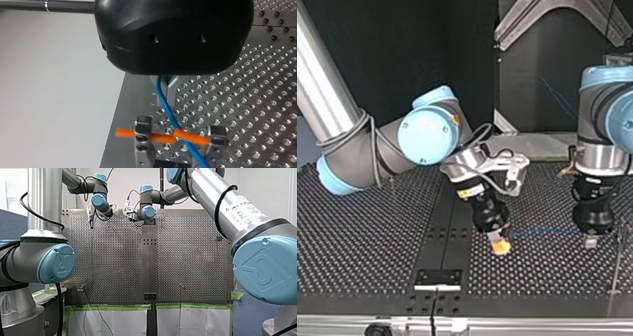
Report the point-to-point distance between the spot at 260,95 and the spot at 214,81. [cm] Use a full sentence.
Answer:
The actual distance between the spot at 260,95 and the spot at 214,81 is close to 6.6 centimeters.
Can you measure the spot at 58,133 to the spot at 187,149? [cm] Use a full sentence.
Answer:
The segment joining the spot at 58,133 and the spot at 187,149 has a length of 15.7 centimeters.
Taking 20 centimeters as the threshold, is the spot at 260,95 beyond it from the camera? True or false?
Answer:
true
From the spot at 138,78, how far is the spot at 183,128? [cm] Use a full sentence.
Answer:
As the crow flies, the spot at 138,78 to the spot at 183,128 is 10.7 centimeters.
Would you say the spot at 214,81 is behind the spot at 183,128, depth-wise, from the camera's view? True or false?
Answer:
true
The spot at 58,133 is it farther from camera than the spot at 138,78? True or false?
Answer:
false
